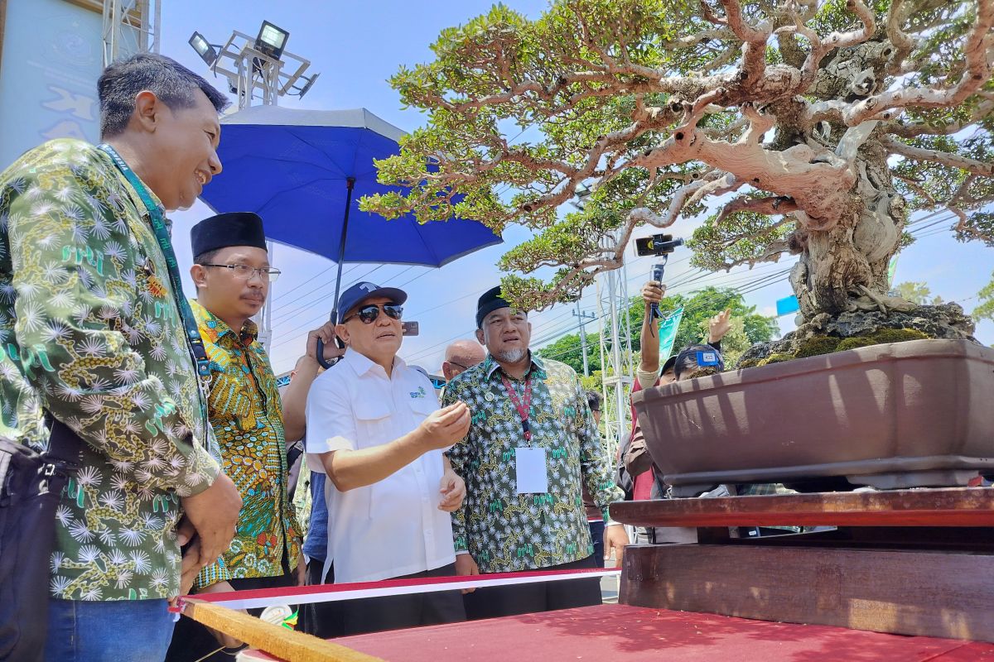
Input: I'm trying to figure out if the blue umbrella or the black songkok cap at (228, 232) is closer to the camera. Which? Return JSON.
Output: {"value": "black songkok cap"}
Input: Depth of the blue baseball cap at (367, 294) from the viewer? [feet] Return JSON.
Output: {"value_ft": 8.0}
